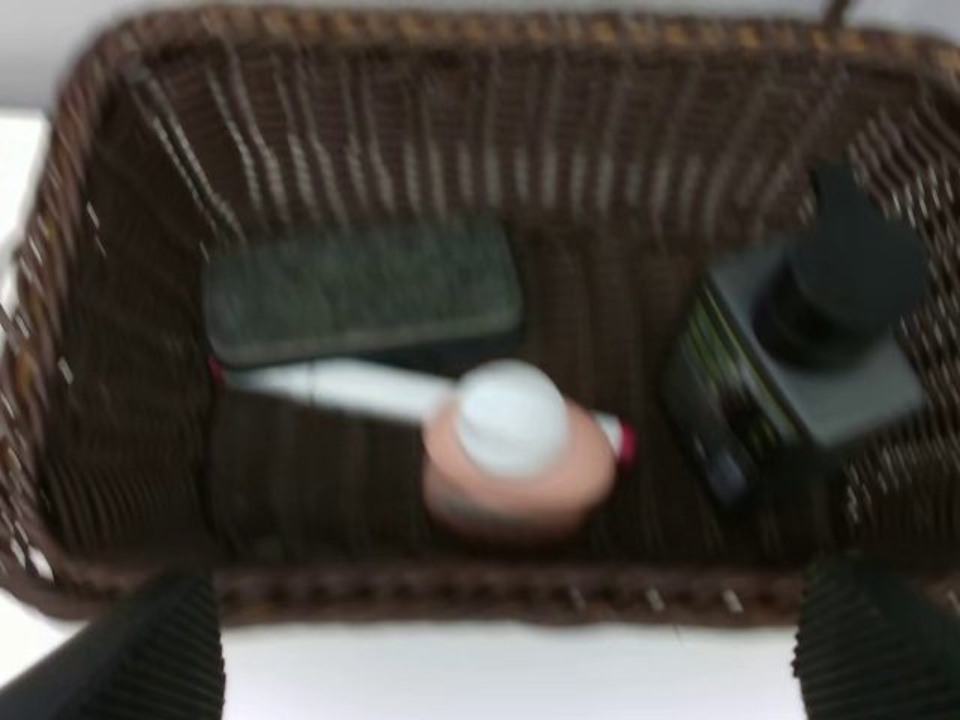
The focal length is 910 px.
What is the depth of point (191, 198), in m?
0.379
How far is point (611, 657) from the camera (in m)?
0.343
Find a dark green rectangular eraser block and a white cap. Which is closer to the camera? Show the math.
Dark green rectangular eraser block: at (362, 290), depth ≈ 37.1 cm
White cap: at (513, 452), depth ≈ 31.2 cm
Comparison: 31.2 < 37.1
Closer: white cap
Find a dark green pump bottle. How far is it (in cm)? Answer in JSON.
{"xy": [795, 353], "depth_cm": 26.5}
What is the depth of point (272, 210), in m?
0.396
